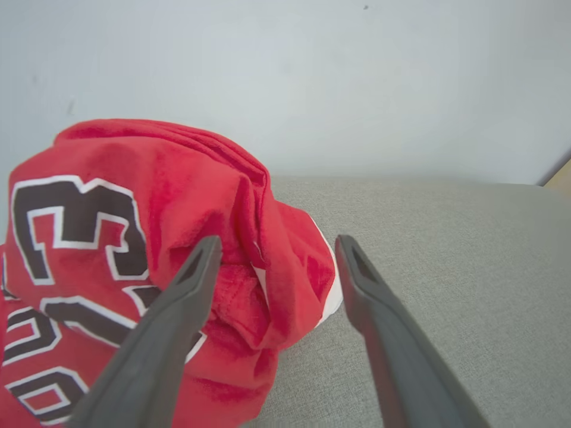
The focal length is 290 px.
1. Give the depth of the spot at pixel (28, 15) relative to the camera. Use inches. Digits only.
12
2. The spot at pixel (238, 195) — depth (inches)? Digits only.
5
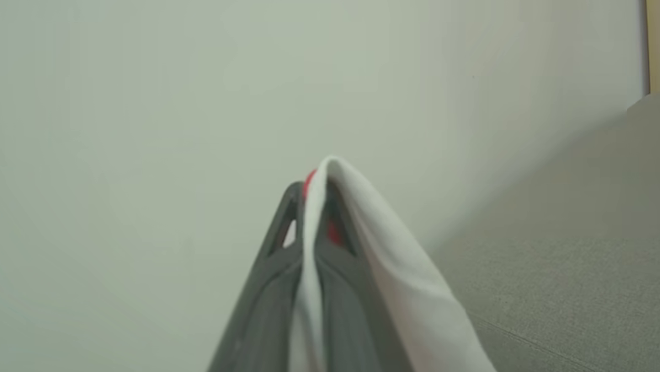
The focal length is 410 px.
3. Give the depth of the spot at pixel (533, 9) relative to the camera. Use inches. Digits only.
37
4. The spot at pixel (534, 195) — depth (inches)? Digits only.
29
